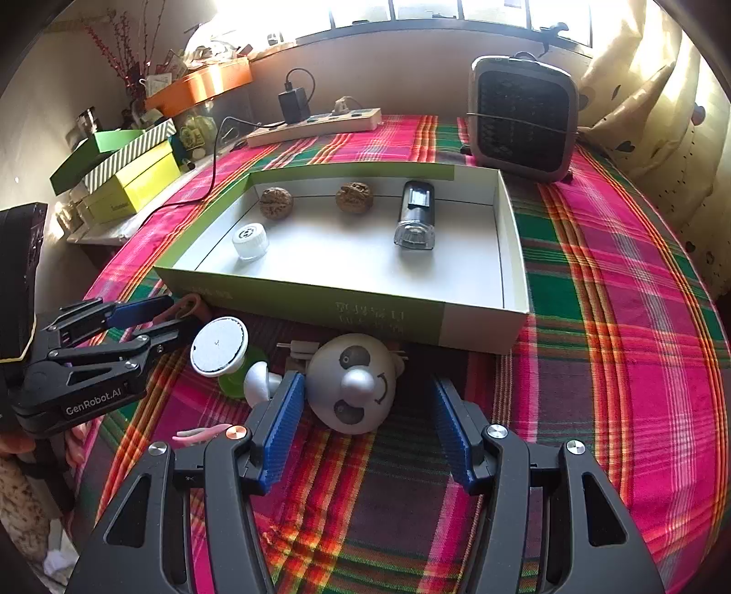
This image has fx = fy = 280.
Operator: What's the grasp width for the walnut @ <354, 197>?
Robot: 3.0 cm.
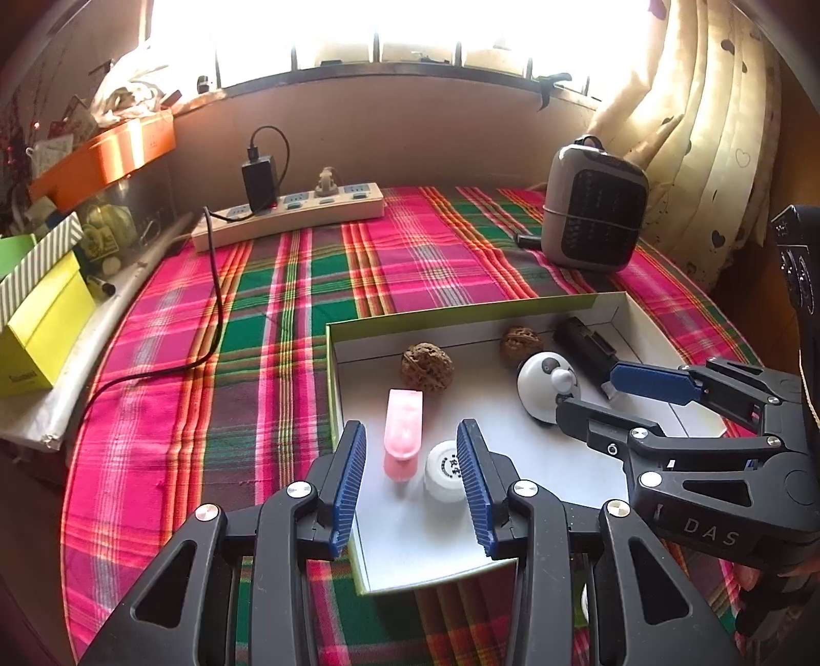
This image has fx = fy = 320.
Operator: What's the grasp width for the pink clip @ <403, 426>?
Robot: 1.7 cm.
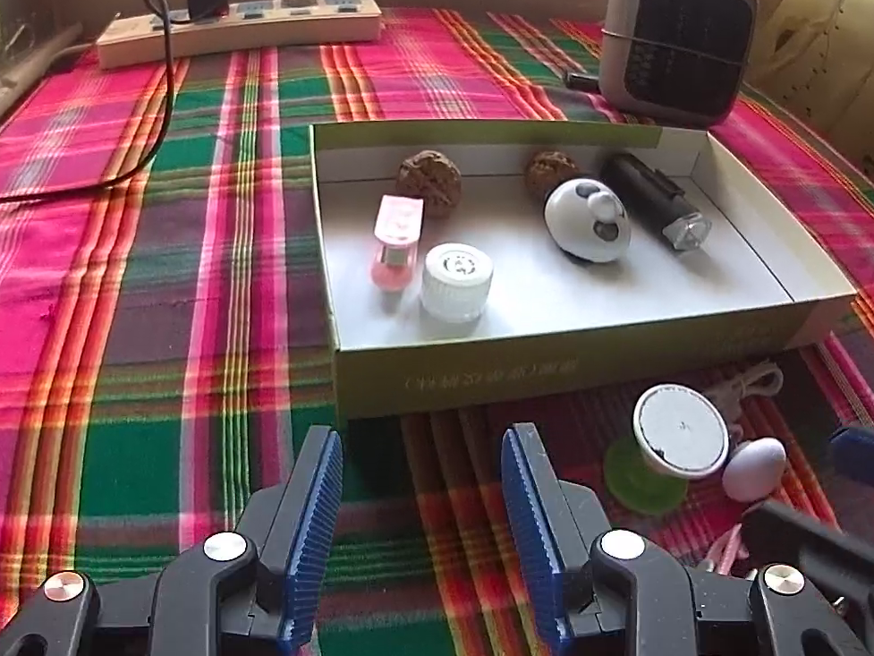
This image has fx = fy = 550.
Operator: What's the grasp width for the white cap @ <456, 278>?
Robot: 2.5 cm.
